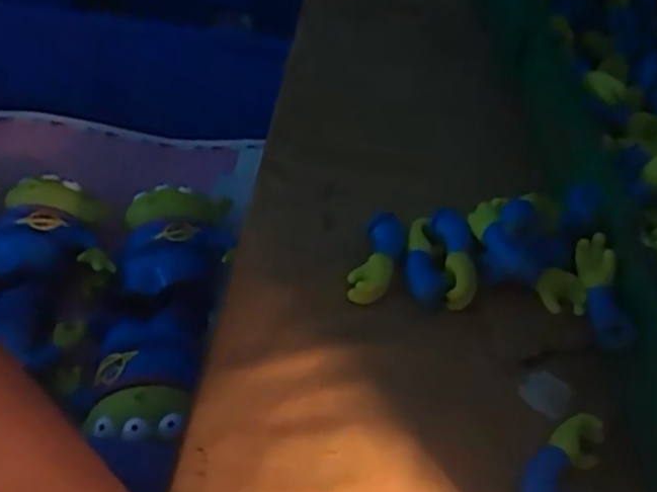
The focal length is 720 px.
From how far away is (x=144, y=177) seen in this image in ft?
2.911

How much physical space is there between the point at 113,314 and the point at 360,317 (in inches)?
11.10

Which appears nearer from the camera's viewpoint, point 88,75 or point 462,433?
point 462,433

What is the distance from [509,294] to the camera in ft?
1.484

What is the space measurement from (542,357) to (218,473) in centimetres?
19.5

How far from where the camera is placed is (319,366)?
419 millimetres

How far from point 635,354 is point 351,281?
0.172m

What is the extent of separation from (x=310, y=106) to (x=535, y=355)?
1.060 ft

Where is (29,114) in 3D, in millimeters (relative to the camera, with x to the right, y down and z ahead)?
(-370, -163, 910)

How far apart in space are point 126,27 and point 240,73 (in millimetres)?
185

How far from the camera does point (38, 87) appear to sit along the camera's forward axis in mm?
938

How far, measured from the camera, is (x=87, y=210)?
0.732 meters

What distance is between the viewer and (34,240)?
689 millimetres

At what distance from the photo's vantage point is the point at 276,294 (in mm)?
455

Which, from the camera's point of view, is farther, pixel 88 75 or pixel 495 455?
pixel 88 75

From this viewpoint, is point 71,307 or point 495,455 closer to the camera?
point 495,455

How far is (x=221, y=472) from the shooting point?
378 millimetres

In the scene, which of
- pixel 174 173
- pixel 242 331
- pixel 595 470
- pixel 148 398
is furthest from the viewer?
pixel 174 173

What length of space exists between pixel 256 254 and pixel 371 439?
6.41 inches

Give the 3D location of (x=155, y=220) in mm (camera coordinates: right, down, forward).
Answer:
(-166, -25, 701)

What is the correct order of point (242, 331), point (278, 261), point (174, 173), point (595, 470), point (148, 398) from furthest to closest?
1. point (174, 173)
2. point (148, 398)
3. point (278, 261)
4. point (242, 331)
5. point (595, 470)

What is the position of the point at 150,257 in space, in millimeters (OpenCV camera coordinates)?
(-162, 10, 667)

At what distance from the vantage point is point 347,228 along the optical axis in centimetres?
50.6
